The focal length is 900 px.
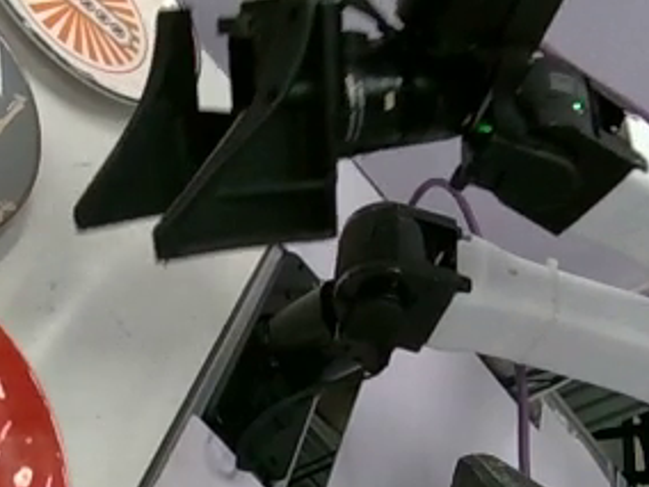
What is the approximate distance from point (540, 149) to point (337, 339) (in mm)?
187

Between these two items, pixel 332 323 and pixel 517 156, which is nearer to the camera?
pixel 517 156

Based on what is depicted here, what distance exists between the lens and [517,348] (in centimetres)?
57.3

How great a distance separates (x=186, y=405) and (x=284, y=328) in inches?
3.78

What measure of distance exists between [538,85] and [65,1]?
1.144 feet

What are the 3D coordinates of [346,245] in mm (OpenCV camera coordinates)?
(13, 2, 568)

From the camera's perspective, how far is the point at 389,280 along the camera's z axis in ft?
1.762

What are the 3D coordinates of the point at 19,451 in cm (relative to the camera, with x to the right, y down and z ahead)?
(-14.4, 9.8, 40.5)

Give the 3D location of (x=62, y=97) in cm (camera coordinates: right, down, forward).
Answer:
(-17.3, -9.6, 59.7)

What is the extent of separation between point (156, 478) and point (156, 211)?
0.154m

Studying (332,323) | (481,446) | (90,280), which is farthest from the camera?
(481,446)

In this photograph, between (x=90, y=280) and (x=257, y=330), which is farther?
(x=257, y=330)

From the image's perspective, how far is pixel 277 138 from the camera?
383 mm

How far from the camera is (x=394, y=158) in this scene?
2.852 feet

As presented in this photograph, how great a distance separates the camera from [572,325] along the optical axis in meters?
0.561

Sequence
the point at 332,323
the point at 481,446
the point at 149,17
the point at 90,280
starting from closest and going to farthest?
the point at 90,280, the point at 332,323, the point at 149,17, the point at 481,446

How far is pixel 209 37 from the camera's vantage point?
2.663ft

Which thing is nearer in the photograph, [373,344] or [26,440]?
[26,440]

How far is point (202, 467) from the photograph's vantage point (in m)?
0.525

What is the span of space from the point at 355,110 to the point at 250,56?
0.059 m

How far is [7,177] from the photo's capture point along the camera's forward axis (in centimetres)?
49.5

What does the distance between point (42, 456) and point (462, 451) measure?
0.466m

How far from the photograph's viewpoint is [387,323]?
21.56 inches
